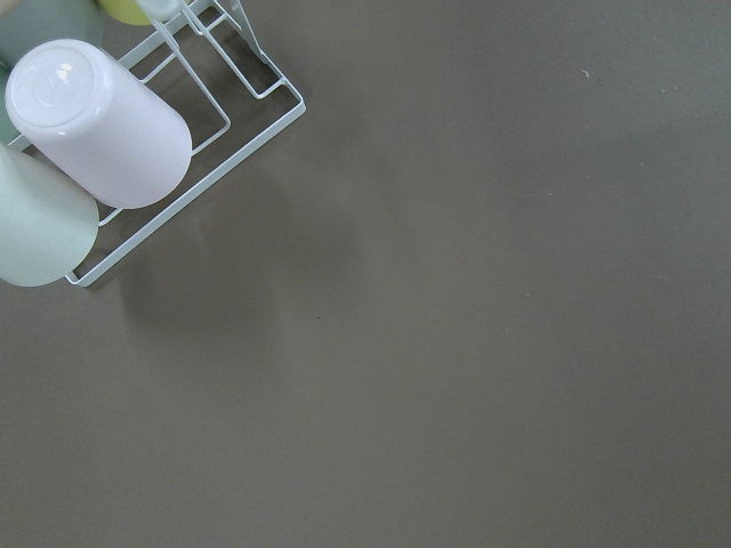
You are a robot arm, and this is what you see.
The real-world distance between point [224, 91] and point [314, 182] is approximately 110 mm.
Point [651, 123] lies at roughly 413 mm from the camera.
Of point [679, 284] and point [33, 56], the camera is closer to point [33, 56].
